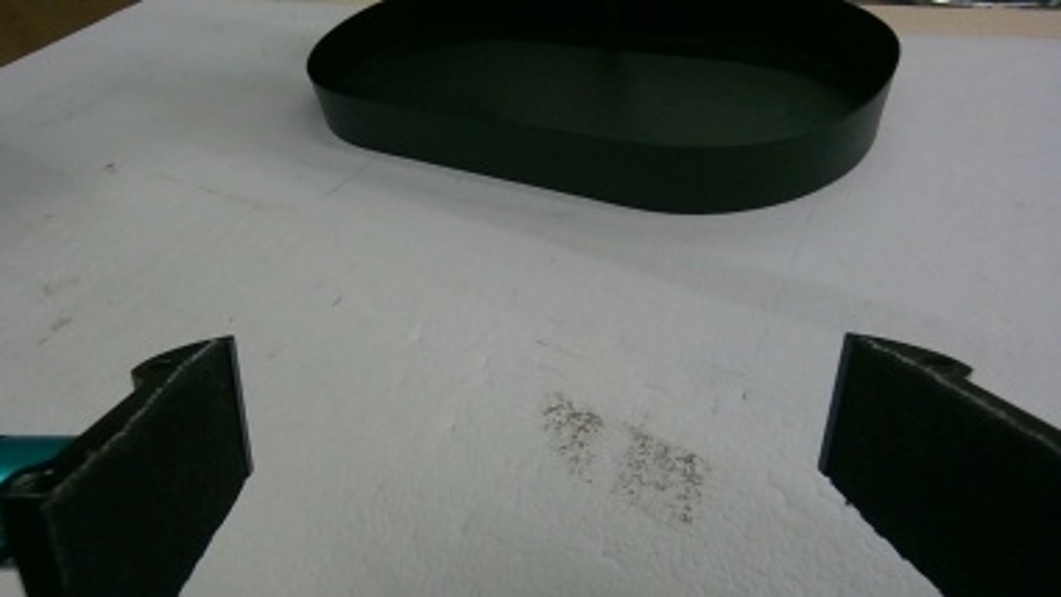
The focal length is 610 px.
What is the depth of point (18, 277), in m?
0.293
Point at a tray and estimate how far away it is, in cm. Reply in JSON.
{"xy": [660, 174], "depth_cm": 23.1}
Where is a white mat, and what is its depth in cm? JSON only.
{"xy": [478, 419], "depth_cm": 18.8}
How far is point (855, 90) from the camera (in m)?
0.274
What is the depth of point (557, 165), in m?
0.255
